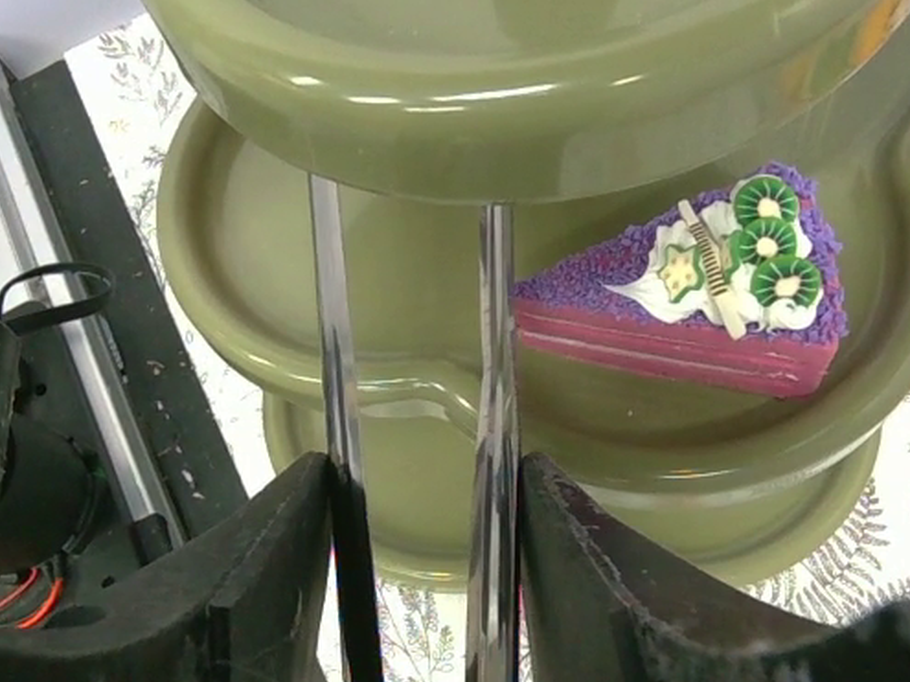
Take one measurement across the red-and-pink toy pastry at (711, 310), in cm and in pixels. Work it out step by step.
Physical span ~ 5.8 cm
Edges: (591, 361), (835, 259)
Apparent span = sqrt((835 - 591)**2 + (361 - 259)**2) = 264 px
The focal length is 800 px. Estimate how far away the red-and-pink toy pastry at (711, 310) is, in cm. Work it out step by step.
Depth = focal length * physical span / apparent span = 800 * 5.8 / 264 = 17.6 cm
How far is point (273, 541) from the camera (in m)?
0.10
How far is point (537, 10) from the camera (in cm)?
10.6
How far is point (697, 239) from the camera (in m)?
0.17
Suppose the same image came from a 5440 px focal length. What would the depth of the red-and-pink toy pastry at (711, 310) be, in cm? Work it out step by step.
Depth = focal length * physical span / apparent span = 5440 * 5.8 / 264 = 119.5 cm
